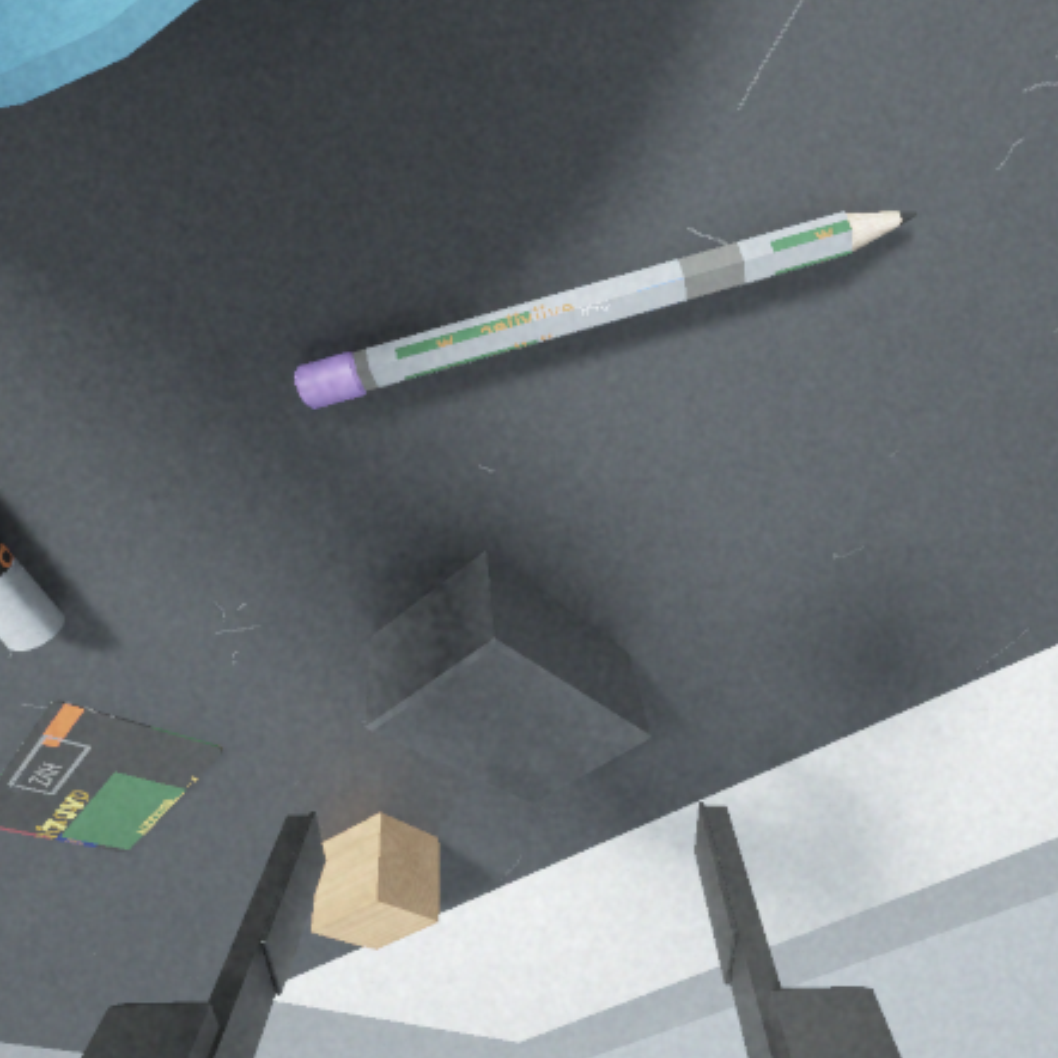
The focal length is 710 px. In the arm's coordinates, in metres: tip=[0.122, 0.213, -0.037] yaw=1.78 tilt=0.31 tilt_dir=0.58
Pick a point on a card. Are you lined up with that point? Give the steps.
Card: at (92, 779)
Where the gripper would land: (492, 643)
Offset right in the picture ≈ -0.144 m
Offset up in the picture ≈ -0.087 m
Picture right, in the arm's axes = (cos(yaw), sin(yaw)) = (cos(1.78), sin(1.78)) = (-0.208, 0.978)
Picture up, in the arm's axes = (-sin(yaw), cos(yaw)) = (-0.978, -0.208)
Move = offset right × picture right + offset up × picture up = -0.144 × (-0.208, 0.978) + (-0.087) × (-0.978, -0.208) = (0.115, -0.123) m
New position = tip + move = (0.122, 0.213) + (0.115, -0.123) = (0.237, 0.090) m
Distance to move = √(0.115² + (-0.123)²) = 0.168 m
Lined up (within 0.02 m)? 0.168 ≥ 0.02, so no
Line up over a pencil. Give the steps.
Pencil: at (592, 305)
Where the gripper would land: (492, 643)
Offset right in the picture ≈ 0.029 m
Offset up in the picture ≈ 0.074 m
Picture right, in the arm's axes = (cos(yaw), sin(yaw)) = (cos(1.78), sin(1.78)) = (-0.208, 0.978)
Picture up, in the arm's axes = (-sin(yaw), cos(yaw)) = (-0.978, -0.208)
Move = offset right × picture right + offset up × picture up = 0.029 × (-0.208, 0.978) + 0.074 × (-0.978, -0.208) = (-0.078, 0.013) m
New position = tip + move = (0.122, 0.213) + (-0.078, 0.013) = (0.044, 0.226) m
Distance to move = √((-0.078)² + 0.013²) = 0.079 m
Already lined up (within 0.02 m)? 0.079 ≥ 0.02, so no
